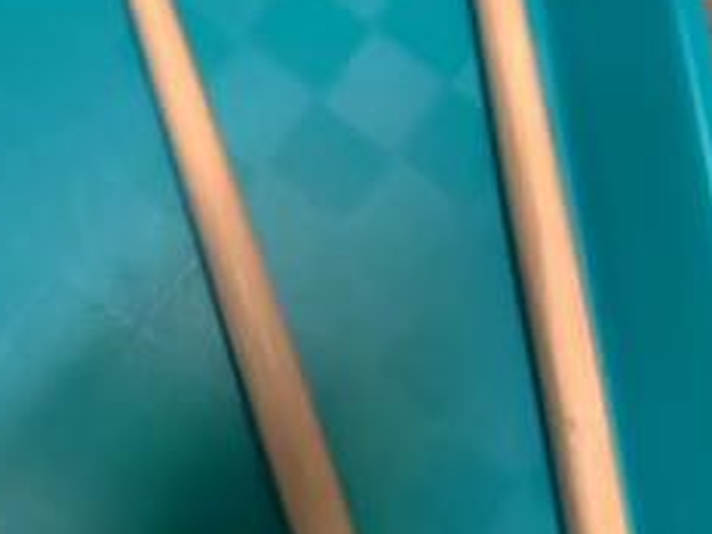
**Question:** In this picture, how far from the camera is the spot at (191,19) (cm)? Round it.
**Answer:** 13 cm.

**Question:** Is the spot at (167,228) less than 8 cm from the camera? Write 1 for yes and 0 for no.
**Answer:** 0

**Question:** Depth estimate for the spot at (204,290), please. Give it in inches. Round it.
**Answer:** 5 in.

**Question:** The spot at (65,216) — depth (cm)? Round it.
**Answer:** 12 cm.

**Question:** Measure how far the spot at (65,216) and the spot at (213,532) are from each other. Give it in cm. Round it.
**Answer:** 4 cm.

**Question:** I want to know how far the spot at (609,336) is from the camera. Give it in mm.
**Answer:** 132 mm.

